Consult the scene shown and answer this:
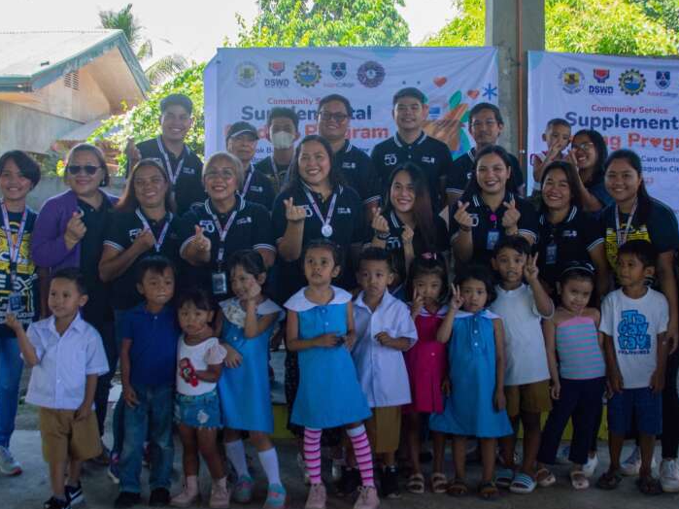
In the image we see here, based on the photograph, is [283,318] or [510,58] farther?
[510,58]

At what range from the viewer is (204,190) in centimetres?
458

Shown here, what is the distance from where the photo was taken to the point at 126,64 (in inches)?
699

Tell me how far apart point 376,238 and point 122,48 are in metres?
14.8

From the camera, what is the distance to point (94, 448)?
3.64m

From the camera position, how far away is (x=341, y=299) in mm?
3704

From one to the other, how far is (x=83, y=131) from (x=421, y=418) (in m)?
14.2

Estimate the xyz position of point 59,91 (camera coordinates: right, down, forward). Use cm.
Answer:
(-595, -348, 1593)

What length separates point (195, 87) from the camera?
14696 millimetres

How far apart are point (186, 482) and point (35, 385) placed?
2.85ft

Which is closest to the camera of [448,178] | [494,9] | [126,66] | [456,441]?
[456,441]

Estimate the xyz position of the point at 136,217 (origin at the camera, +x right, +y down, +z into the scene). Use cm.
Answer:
(-108, -20, 399)

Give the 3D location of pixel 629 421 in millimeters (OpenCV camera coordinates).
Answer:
(1523, 873, 3813)

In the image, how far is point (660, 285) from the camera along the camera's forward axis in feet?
12.6

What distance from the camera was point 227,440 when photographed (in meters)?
3.79

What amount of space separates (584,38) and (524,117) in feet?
31.4

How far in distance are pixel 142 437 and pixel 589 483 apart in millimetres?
2320

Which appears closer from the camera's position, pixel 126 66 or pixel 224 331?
pixel 224 331

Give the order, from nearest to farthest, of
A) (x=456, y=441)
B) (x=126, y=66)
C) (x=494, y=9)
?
(x=456, y=441)
(x=494, y=9)
(x=126, y=66)

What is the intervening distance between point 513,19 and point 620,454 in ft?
13.2

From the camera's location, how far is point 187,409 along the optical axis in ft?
12.1

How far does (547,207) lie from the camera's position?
4.12m
